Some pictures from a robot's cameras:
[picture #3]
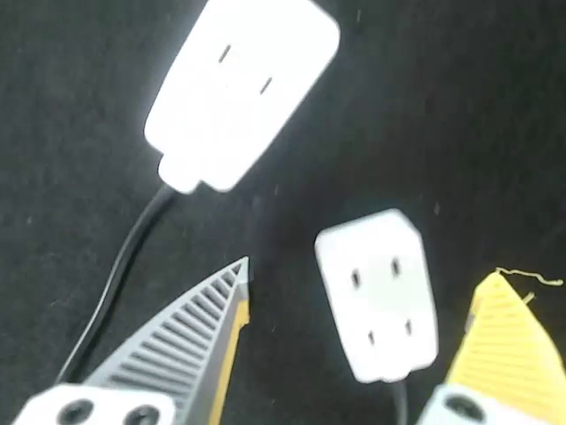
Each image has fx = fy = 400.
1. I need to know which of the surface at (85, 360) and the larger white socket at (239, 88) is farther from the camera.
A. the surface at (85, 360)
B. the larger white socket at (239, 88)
A
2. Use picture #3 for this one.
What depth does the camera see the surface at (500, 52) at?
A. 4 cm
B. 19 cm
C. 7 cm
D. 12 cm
D
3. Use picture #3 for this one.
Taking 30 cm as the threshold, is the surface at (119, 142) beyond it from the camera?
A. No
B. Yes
A
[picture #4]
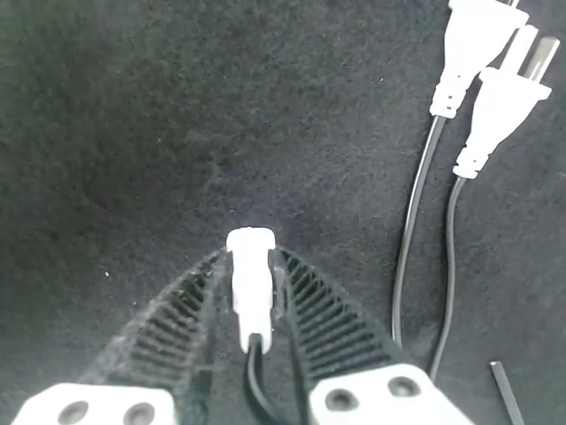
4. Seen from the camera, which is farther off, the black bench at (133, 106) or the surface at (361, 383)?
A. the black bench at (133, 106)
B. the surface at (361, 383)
A
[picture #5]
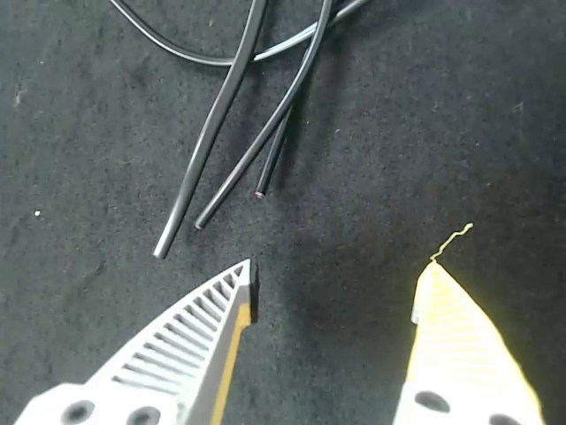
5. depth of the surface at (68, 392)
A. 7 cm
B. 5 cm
A
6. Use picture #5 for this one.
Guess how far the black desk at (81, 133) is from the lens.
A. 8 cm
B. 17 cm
B
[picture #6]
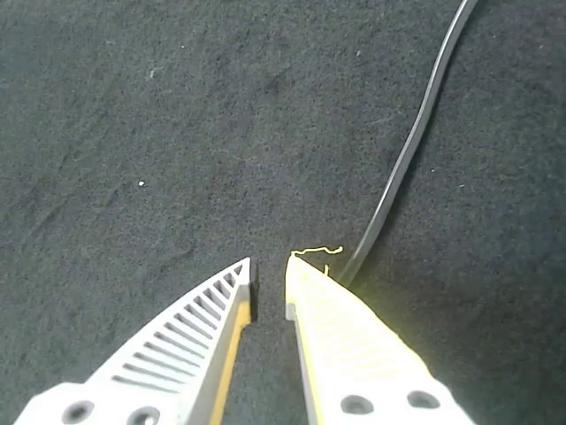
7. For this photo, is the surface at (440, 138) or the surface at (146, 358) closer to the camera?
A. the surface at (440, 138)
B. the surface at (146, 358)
B
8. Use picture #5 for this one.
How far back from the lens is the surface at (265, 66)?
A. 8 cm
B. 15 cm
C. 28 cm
B
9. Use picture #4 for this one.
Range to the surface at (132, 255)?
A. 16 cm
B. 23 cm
A
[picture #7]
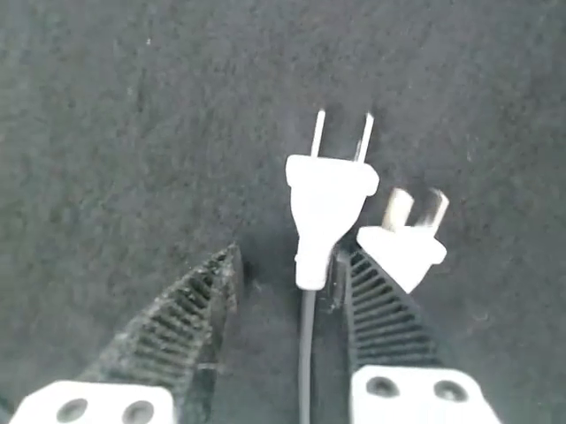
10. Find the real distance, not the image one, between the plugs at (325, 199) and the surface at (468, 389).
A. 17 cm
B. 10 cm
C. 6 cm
C
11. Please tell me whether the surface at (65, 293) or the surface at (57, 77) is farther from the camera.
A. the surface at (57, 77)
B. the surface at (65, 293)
B
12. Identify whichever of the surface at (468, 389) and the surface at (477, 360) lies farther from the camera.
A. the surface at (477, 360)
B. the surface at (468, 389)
A
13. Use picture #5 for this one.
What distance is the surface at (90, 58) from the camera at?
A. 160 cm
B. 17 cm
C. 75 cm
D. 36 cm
B
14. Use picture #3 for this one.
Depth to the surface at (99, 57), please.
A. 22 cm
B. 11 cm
B
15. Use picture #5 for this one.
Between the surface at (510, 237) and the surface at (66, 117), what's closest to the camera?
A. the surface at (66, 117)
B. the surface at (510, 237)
B
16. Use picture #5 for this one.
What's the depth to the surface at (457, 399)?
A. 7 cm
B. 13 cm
A
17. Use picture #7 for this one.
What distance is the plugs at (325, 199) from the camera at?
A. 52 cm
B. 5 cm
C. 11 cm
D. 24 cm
C
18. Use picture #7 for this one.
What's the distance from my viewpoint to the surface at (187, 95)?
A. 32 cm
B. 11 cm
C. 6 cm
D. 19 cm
B
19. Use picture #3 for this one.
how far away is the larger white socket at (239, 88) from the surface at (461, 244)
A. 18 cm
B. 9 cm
B
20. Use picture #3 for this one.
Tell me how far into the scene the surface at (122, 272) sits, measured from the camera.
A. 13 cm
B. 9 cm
A
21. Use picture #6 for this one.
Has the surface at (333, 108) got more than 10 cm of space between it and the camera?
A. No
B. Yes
B
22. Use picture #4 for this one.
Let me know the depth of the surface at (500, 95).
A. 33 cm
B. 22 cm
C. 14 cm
C
